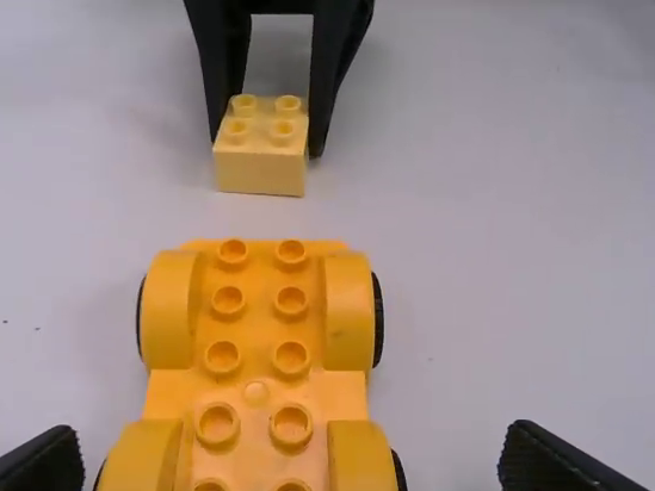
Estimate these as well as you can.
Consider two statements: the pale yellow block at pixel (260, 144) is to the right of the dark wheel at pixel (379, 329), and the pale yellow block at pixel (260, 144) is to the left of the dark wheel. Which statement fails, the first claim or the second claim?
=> the first claim
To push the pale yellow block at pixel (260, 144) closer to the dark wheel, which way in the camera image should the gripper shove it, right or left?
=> right
